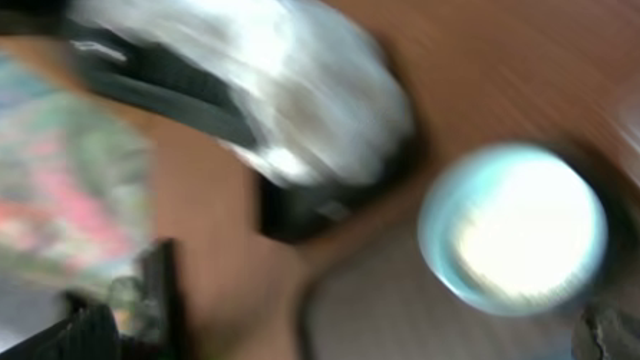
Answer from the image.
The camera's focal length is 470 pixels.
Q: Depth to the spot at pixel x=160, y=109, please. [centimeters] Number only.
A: 15.2
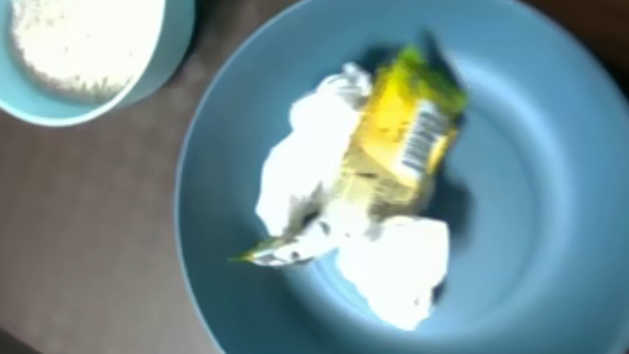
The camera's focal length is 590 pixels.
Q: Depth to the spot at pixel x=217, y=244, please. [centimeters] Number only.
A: 28.1
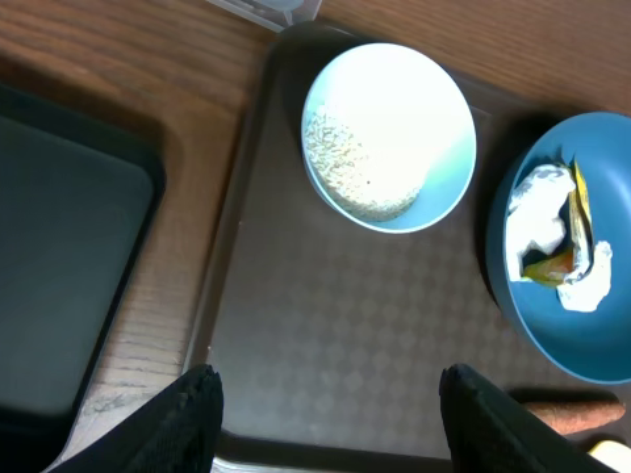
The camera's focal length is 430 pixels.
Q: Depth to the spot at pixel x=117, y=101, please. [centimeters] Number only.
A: 27.0
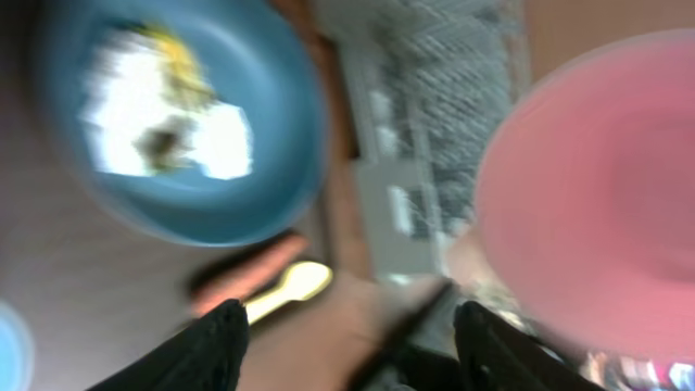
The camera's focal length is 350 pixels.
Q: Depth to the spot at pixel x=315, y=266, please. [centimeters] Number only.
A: 37.3
